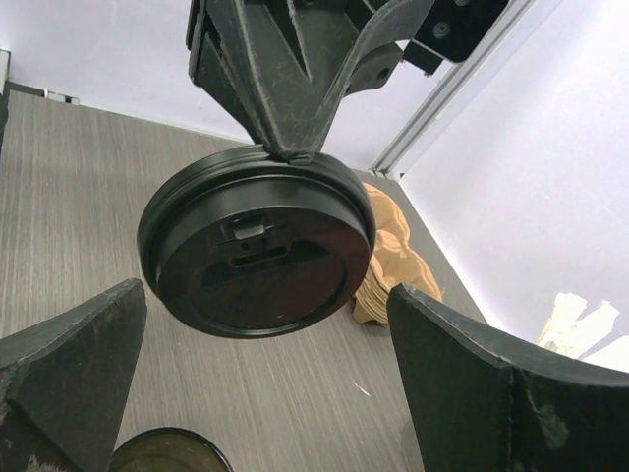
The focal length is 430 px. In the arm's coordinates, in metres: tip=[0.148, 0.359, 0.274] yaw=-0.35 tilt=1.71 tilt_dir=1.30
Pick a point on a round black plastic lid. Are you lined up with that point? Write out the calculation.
Round black plastic lid: pixel (257, 230)
Spot straight below the gripper: (265, 292)
Offset right in the picture ≈ -0.014 m
Offset up in the picture ≈ 0.001 m
Picture right, in the arm's axes = (cos(yaw), sin(yaw)) = (cos(-0.35), sin(-0.35)) = (0.939, -0.343)
Picture up, in the arm's axes = (-sin(yaw), cos(yaw)) = (0.343, 0.939)
Move = offset right * picture right + offset up * picture up = -0.014 * (0.939, -0.343) + 0.001 * (0.343, 0.939) = (-0.013, 0.006) m
Goal = tip + move = (0.148, 0.359) + (-0.013, 0.006) = (0.135, 0.365) m
Length of the move = sqrt((-0.013)^2 + 0.006^2) = 0.014 m
Lined up (within 0.02 m)? 0.014 < 0.02, so yes
